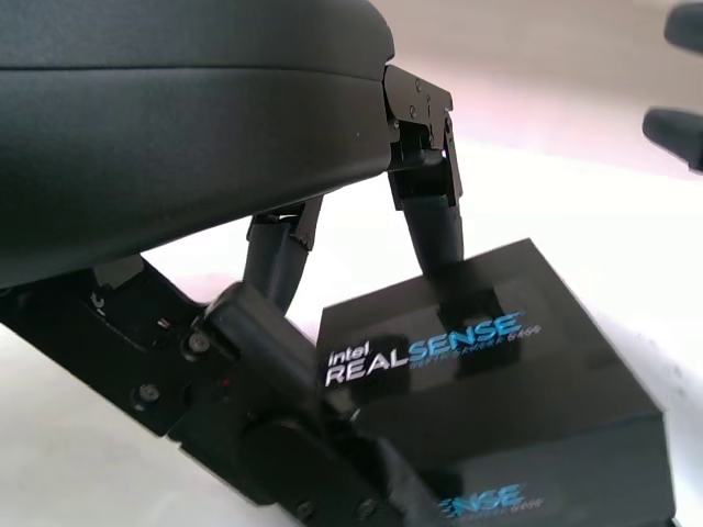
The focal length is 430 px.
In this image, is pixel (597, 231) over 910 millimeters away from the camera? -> No
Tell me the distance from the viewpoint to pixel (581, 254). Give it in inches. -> Around 14.2 inches
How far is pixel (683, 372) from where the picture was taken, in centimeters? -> Around 25.5 centimeters
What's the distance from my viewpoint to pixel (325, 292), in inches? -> Around 11.0 inches
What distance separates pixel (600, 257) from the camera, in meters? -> Around 0.359 meters
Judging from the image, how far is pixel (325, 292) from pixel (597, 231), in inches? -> Around 10.9 inches
